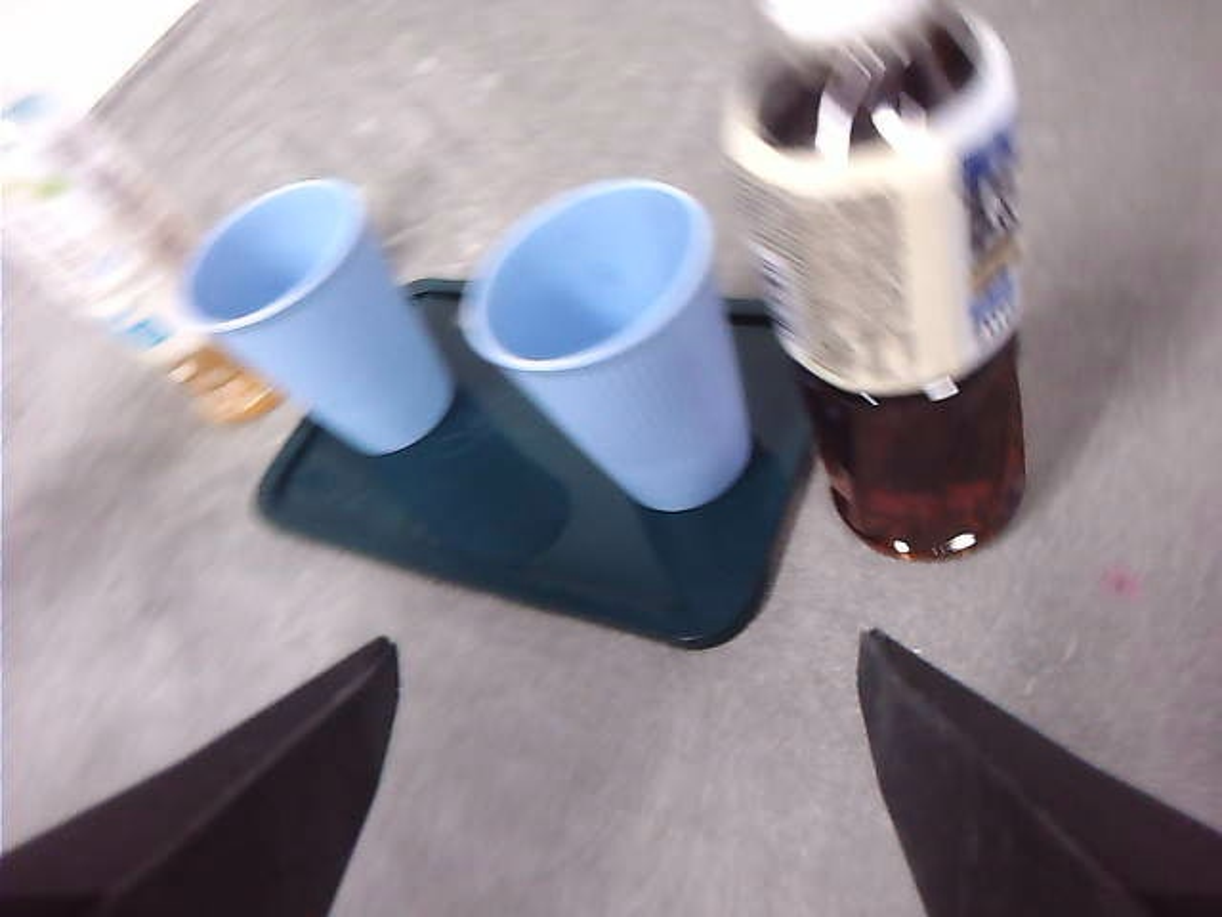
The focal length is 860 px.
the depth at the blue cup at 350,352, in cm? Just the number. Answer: 36.1
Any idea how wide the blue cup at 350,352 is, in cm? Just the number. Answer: 6.7
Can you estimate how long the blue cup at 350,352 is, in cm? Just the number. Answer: 12.4
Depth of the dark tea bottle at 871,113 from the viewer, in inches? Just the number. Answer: 6.8
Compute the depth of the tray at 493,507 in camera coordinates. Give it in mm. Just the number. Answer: 376
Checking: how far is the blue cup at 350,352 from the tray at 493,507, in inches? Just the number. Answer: 3.5
